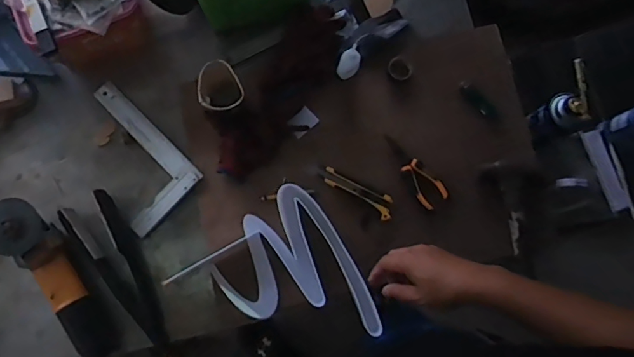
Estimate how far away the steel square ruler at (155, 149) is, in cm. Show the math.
Edges: (94, 92), (190, 190)
Actual span ≈ 23.6 cm
Span in pixels = √((190 - 94)² + (190 - 92)²) = 137 px
Focal length ≈ 490 px
Distance from the camera = focal length · actual span / span in pixels = 490 · 23.6 / 137 = 84.4 cm
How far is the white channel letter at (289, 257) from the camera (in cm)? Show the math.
Edges: (161, 283), (365, 283)
Actual span ≈ 33.1 cm
Span in pixels = 365 - 161 = 204 px
Distance from the camera = focal length · actual span / span in pixels = 490 · 33.1 / 204 = 79.5 cm
